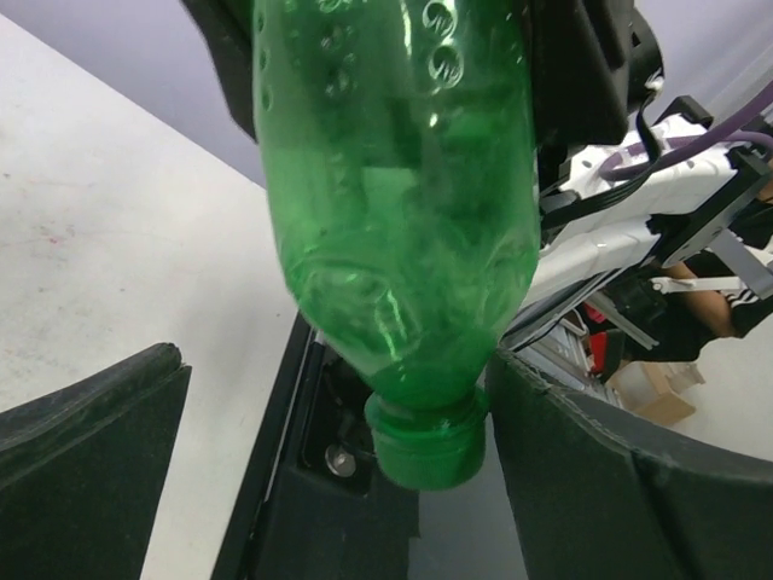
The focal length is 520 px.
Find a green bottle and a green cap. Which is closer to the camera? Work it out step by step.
Green bottle: at (393, 79), depth: about 9.1 cm
Green cap: at (429, 441), depth: about 12.8 cm
Comparison: 9.1 < 12.8
Closer: green bottle
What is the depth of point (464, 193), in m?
0.10
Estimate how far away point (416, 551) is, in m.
0.44
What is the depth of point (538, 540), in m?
0.10
